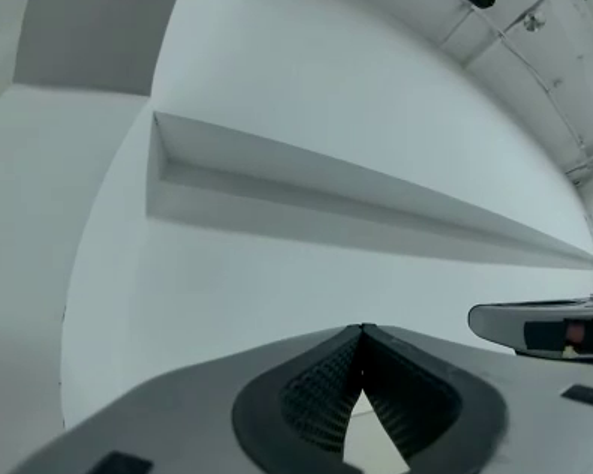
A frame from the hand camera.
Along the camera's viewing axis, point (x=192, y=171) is 52.5 centimetres out.
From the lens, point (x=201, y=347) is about 42.3 centimetres away.
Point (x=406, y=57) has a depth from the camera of 82.1 centimetres.
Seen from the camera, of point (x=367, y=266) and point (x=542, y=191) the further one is point (x=542, y=191).
